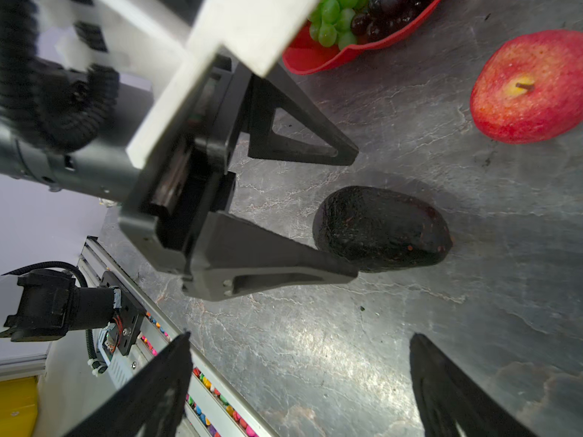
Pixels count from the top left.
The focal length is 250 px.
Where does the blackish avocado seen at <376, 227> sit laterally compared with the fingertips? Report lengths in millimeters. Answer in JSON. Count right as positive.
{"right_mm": 49}
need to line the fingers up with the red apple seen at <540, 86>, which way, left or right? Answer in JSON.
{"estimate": "right"}
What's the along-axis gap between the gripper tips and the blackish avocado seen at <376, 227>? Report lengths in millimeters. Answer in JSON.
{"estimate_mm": 71}
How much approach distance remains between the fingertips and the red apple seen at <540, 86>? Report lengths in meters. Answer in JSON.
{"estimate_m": 0.075}
